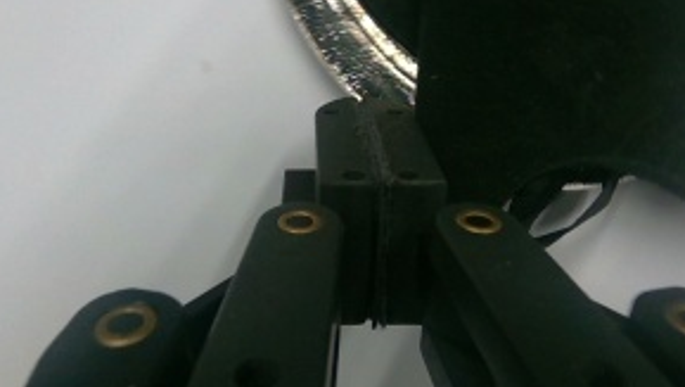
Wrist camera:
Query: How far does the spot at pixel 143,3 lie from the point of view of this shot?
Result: approx. 13.3 cm
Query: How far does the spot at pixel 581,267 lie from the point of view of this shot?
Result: approx. 11.0 cm
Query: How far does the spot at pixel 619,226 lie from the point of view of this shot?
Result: approx. 11.2 cm
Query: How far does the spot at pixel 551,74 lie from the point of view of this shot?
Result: approx. 10.9 cm
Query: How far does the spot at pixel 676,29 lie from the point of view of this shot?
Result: approx. 11.2 cm
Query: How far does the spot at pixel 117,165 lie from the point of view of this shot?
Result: approx. 11.8 cm
